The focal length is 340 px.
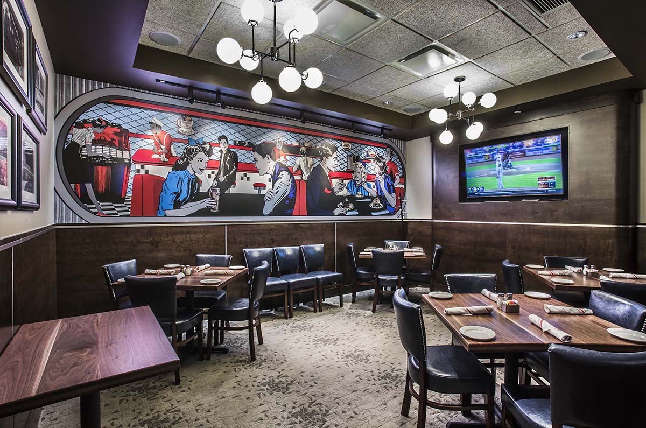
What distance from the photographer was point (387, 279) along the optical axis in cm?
523

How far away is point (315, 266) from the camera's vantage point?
5.71m

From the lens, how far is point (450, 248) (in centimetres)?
656

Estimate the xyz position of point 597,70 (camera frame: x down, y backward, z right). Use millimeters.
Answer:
(-1832, -4293, 3509)

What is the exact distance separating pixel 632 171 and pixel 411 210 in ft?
11.9

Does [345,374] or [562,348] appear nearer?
[562,348]

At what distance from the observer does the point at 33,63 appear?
8.12ft

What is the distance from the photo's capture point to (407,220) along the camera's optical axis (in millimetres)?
7316

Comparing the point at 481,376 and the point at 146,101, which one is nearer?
the point at 481,376

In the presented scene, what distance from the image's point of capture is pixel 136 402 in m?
2.65

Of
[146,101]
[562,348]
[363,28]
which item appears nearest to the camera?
[562,348]

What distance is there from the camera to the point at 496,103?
5.35 m

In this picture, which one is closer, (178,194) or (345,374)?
(345,374)

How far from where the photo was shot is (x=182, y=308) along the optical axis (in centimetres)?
366

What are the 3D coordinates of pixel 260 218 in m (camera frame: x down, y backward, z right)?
(0.07, -5.40, -1.00)

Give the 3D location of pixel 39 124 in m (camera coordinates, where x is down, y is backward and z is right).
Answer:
(-0.75, -2.80, -2.37)

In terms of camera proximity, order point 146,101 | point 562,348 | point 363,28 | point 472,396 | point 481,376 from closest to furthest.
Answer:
1. point 562,348
2. point 481,376
3. point 472,396
4. point 363,28
5. point 146,101

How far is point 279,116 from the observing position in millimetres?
5598

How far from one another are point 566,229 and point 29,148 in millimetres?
6336

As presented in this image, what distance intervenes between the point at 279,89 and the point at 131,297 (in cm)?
330

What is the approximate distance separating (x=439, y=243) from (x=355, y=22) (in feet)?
15.4

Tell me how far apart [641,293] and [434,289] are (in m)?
3.70

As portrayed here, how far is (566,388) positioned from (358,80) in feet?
14.4
